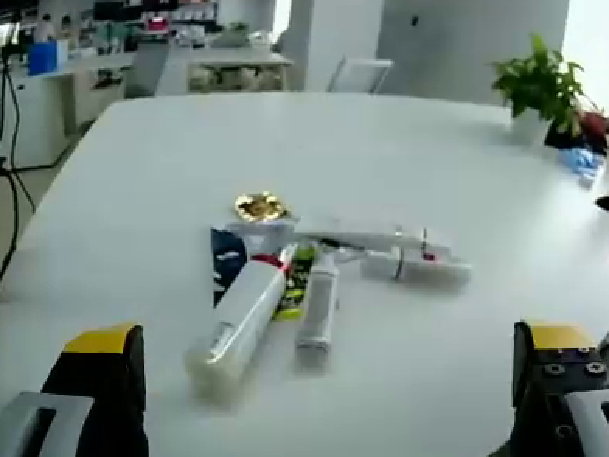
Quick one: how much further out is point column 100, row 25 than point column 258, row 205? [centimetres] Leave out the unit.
332.7
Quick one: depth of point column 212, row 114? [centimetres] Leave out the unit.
83.6
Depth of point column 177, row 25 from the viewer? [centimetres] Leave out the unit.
449.3
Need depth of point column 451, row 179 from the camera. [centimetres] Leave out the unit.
59.5
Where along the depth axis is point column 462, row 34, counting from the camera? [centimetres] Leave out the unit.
233.3
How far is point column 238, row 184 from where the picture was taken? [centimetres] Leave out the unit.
50.7
